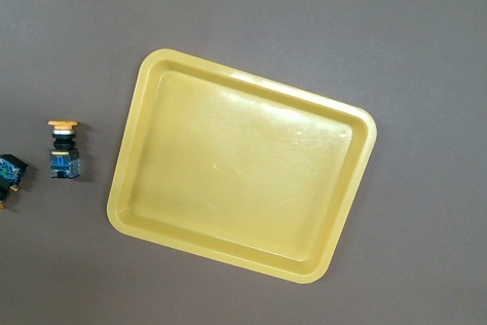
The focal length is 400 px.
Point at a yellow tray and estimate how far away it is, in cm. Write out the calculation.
Location: (245, 177)
Opposite edges: (123, 135), (353, 200)
Apparent size = √((353 - 123)² + (200 - 135)²) = 239 px
Physical size ≈ 33.0 cm
Distance from the camera = focal length · physical size / apparent size = 400 · 33.0 / 239 = 55.2 cm
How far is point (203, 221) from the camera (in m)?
0.595
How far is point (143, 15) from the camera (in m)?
0.536
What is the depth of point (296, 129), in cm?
56.3
